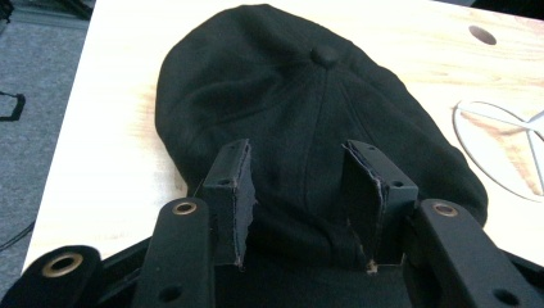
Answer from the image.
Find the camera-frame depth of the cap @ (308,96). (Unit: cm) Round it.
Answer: The depth is 20 centimetres.
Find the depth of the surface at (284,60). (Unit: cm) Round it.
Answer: The depth is 20 centimetres.
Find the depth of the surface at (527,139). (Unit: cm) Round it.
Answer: The depth is 33 centimetres.
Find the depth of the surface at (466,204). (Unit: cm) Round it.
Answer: The depth is 17 centimetres.
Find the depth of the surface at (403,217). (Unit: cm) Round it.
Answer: The depth is 8 centimetres.
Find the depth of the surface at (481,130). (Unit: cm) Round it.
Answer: The depth is 31 centimetres.
